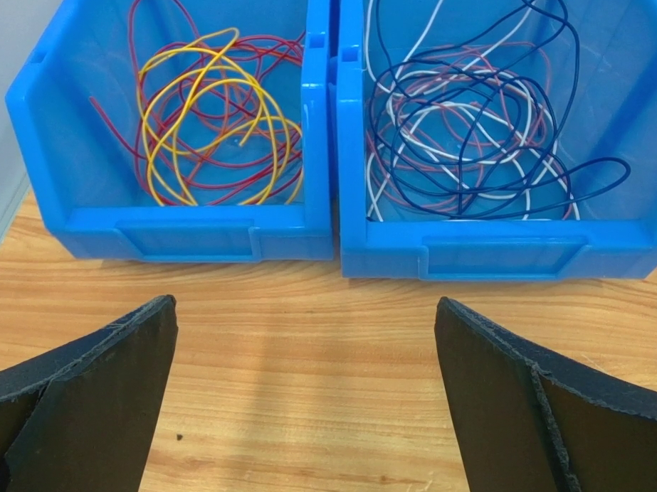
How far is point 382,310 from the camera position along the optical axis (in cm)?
26.2

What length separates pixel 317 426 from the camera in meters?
0.229

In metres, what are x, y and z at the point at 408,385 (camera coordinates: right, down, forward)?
(0.041, 0.072, 0.238)

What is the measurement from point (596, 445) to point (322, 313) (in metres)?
0.200

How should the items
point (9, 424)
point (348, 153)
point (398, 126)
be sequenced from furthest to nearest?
point (398, 126), point (348, 153), point (9, 424)

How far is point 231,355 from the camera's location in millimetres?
252

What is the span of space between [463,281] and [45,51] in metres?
0.255

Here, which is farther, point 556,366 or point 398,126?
point 398,126

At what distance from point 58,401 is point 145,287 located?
0.698 feet

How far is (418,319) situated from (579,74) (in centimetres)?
17.5

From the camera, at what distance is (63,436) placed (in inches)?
3.09

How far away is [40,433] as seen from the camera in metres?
0.071

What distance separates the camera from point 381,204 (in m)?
0.296

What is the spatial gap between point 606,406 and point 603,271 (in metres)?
0.188

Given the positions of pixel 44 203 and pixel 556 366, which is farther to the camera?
pixel 44 203

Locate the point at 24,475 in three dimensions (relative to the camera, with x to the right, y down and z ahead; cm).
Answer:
(-4.7, 3.5, 6.7)

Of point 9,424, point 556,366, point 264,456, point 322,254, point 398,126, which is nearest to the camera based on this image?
point 9,424

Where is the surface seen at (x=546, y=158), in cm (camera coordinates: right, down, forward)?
(14.0, -5.6, 30.3)

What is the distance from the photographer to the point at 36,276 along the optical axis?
28.8 cm

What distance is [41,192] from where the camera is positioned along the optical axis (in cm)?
22.8

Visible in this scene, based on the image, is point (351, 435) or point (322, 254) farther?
point (322, 254)

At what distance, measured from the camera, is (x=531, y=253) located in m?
0.224

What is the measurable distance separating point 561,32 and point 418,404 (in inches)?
9.98
